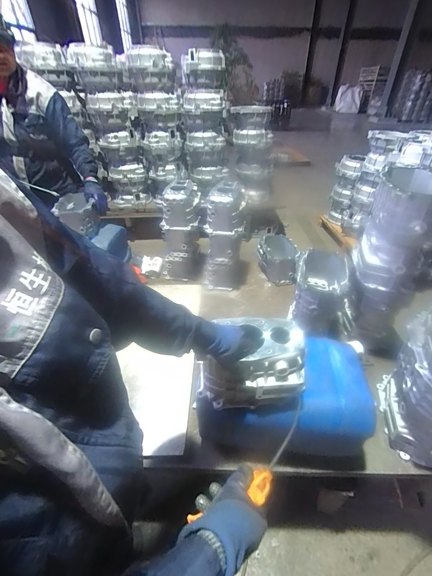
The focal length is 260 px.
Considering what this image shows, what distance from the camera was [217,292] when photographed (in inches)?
54.58

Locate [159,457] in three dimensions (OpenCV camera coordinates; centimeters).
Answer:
(-15.8, 48.5, 77.6)

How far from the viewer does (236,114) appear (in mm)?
2117

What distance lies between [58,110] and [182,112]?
3.256 ft

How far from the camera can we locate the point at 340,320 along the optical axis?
3.888 ft

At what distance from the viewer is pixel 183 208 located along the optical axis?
3.904 ft

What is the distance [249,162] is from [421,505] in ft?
8.440

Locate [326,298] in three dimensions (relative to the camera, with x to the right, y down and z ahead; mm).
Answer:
(380, 34, 882)

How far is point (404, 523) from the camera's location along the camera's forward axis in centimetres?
102.1

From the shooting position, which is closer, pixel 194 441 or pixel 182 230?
pixel 194 441

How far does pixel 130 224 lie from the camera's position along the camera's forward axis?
105.58 inches

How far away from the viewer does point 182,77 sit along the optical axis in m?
2.120

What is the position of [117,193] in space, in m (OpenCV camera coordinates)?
(-0.922, -0.892, 2.474)

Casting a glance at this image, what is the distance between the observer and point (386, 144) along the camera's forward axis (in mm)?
1948

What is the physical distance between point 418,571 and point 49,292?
57.34 inches

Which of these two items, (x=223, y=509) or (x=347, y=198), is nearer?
(x=223, y=509)

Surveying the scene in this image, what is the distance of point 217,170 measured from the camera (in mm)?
2264

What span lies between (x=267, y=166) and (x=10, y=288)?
8.469 ft

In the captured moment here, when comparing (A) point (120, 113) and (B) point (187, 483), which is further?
(A) point (120, 113)

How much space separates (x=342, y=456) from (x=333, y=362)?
0.870 ft

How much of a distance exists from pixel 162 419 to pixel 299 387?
1.543 ft

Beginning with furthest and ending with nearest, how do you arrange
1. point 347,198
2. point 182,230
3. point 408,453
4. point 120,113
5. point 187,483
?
1. point 347,198
2. point 120,113
3. point 182,230
4. point 187,483
5. point 408,453

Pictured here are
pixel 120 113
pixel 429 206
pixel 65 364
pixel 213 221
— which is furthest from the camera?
pixel 120 113
